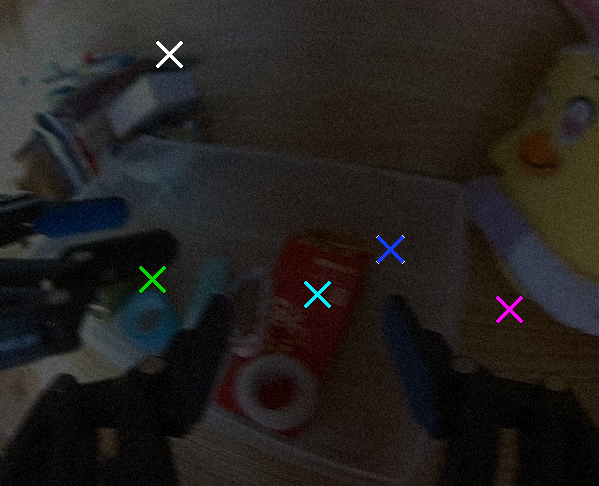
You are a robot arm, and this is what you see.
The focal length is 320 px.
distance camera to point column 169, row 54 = 28.6 centimetres
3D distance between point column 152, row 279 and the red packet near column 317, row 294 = 13.7 centimetres
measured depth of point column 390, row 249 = 22.6 centimetres
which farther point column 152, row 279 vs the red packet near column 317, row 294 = Point column 152, row 279
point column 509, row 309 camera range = 19.1 centimetres
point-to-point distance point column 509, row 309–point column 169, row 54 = 39.4 centimetres
